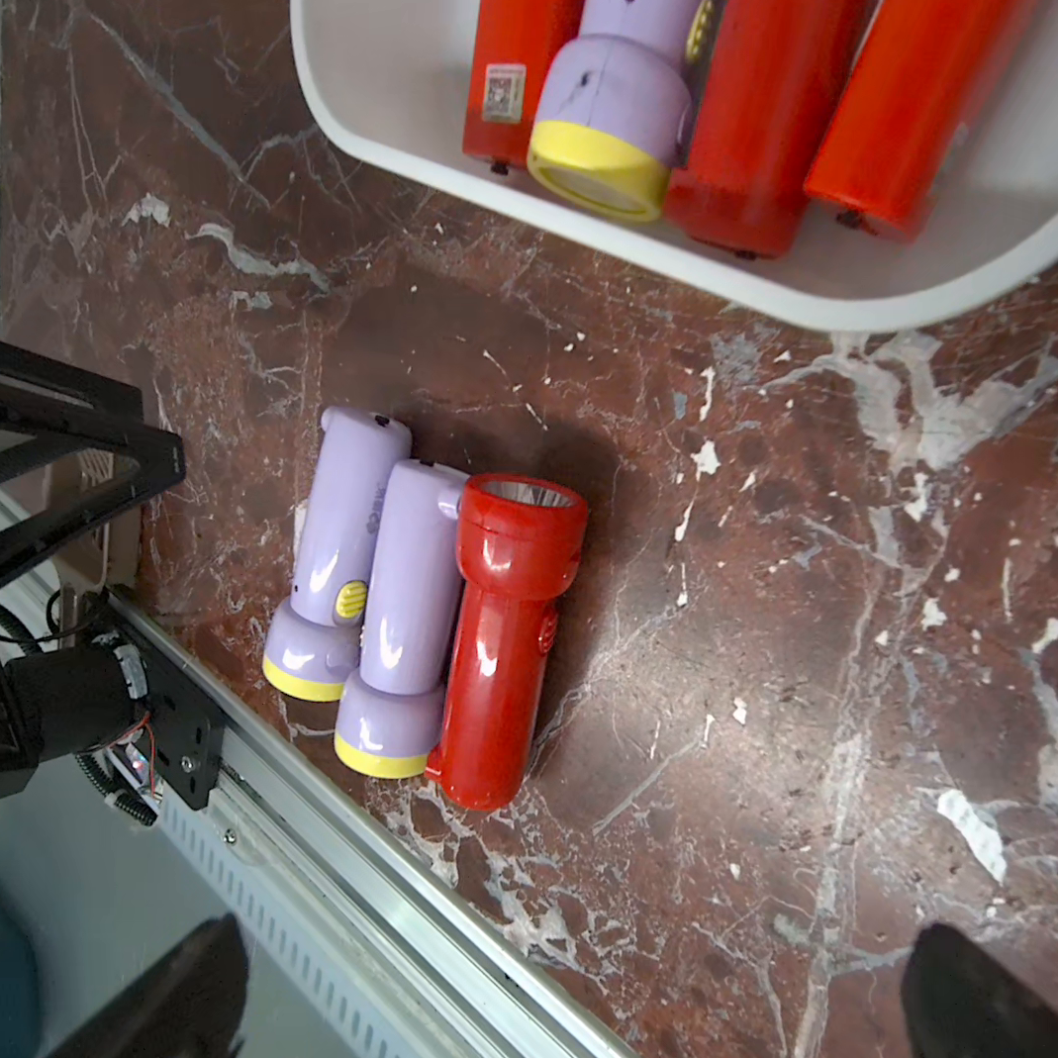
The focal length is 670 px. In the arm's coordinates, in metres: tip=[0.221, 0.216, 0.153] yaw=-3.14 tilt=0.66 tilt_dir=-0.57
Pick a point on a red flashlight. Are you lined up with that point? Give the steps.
Red flashlight: pixel (522, 518)
Where the gripper would land, going straight down: (818, 687)
Offset right in the picture ≈ -0.088 m
Offset up in the picture ≈ 0.050 m
Picture right, in the arm's axes = (cos(yaw), sin(yaw)) = (cos(-3.14), sin(-3.14)) = (-1.000, -0.002)
Picture up, in the arm's axes = (-sin(yaw), cos(yaw)) = (0.002, -1.000)
Move = offset right · picture right + offset up · picture up = -0.088 · (-1.000, -0.002) + 0.050 · (0.002, -1.000) = (0.088, -0.050) m
Goal = tip + move = (0.221, 0.216) + (0.088, -0.050) = (0.309, 0.166) m
Distance to move = √(0.088² + (-0.050)²) = 0.101 m
Lined up (within 0.02 m)? 0.101 ≥ 0.02, so no
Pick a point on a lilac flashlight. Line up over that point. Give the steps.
Lilac flashlight: pixel (310, 657)
Where the gripper would land, going straight down: (818, 687)
Offset right in the picture ≈ -0.205 m
Offset up in the picture ≈ -0.012 m (measured in the arm's xy plane; from this camera angle, the point appears above the landing spot)
Picture right, in the arm's axes = (cos(yaw), sin(yaw)) = (cos(-3.14), sin(-3.14)) = (-1.000, -0.002)
Picture up, in the arm's axes = (-sin(yaw), cos(yaw)) = (0.002, -1.000)
Move = offset right · picture right + offset up · picture up = -0.205 · (-1.000, -0.002) + (-0.012) · (0.002, -1.000) = (0.205, 0.012) m
Goal = tip + move = (0.221, 0.216) + (0.205, 0.012) = (0.426, 0.228) m
Distance to move = √(0.205² + 0.012²) = 0.205 m
Already lined up (within 0.02 m)? 0.205 ≥ 0.02, so no
